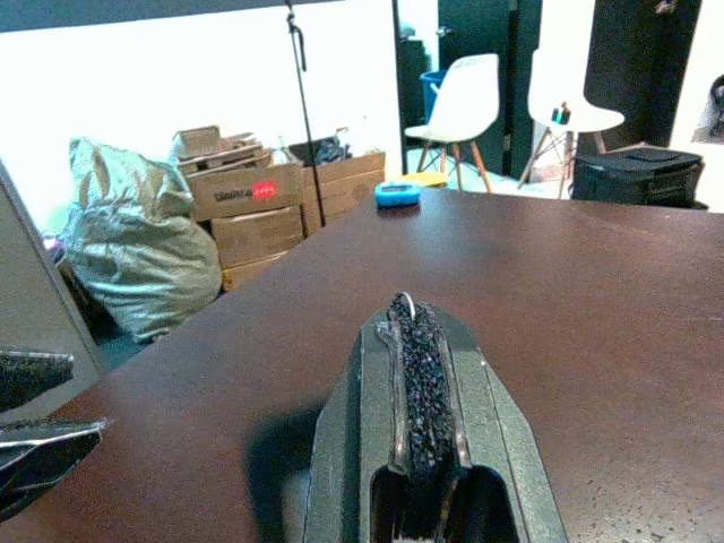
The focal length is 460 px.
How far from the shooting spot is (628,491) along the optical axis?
217mm

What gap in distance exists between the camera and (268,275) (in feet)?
1.748

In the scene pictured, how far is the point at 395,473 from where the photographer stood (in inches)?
2.53

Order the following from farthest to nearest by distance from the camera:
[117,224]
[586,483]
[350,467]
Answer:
[117,224] → [586,483] → [350,467]

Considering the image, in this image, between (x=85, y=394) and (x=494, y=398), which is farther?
(x=85, y=394)

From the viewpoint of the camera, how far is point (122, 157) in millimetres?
1508

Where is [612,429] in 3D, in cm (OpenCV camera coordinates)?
(14.0, 9.1, 25.5)

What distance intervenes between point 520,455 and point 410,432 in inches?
0.64

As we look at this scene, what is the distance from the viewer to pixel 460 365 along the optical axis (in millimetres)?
81

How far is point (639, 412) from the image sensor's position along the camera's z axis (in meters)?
0.264

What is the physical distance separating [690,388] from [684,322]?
0.284 feet

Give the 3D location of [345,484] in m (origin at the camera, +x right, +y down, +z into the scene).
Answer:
(-0.002, 0.030, 0.064)

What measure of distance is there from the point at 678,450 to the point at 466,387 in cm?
22.8

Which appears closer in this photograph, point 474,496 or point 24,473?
point 474,496

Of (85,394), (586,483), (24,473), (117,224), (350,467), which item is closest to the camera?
(350,467)

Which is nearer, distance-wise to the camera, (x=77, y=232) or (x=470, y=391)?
(x=470, y=391)

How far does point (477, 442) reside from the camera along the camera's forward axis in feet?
0.221

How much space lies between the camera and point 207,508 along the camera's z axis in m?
0.234

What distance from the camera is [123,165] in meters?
1.495

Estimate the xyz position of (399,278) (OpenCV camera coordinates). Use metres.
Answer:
(0.040, 0.014, 0.476)

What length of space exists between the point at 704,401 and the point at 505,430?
0.272 metres

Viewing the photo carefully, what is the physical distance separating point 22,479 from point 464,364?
13.8 centimetres

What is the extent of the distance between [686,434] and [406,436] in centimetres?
25.1
